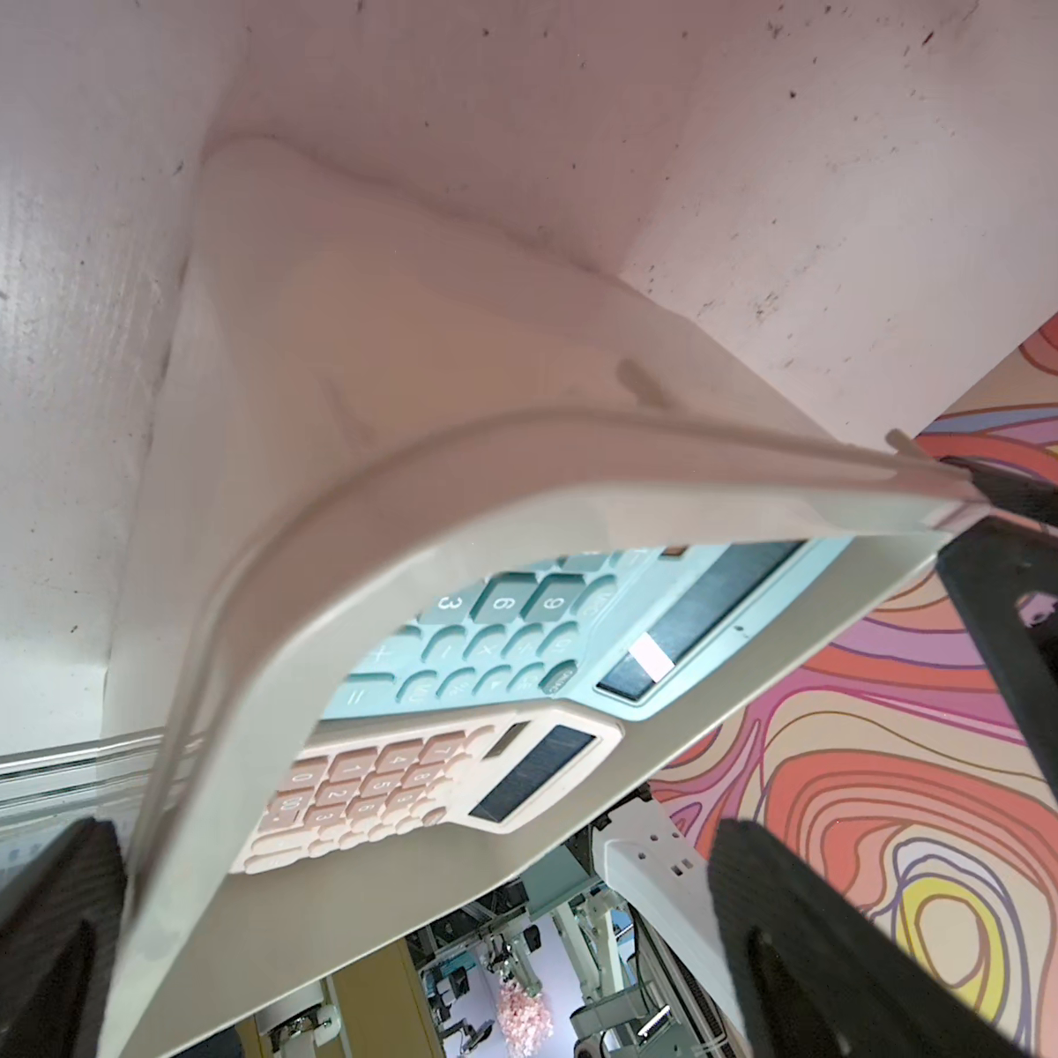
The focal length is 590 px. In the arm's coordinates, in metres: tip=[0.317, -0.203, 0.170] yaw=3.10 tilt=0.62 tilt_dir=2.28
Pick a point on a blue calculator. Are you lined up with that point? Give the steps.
Blue calculator: pixel (614, 629)
Going straight down, the gripper lands at: (222, 309)
Error right in the picture ≈ 0.084 m
Error up in the picture ≈ -0.073 m
Picture right, in the arm's axes = (cos(yaw), sin(yaw)) = (cos(3.10), sin(3.10)) = (-0.999, 0.042)
Picture up, in the arm's axes = (-sin(yaw), cos(yaw)) = (-0.042, -0.999)
Move = error right · picture right + error up · picture up = 0.084 · (-0.999, 0.042) + (-0.073) · (-0.042, -0.999) = (-0.081, 0.076) m
New position = tip + move = (0.317, -0.203) + (-0.081, 0.076) = (0.236, -0.127) m
Length of the move = √((-0.081)² + 0.076²) = 0.111 m
Lined up (within 0.02 m)? 0.111 ≥ 0.02, so no
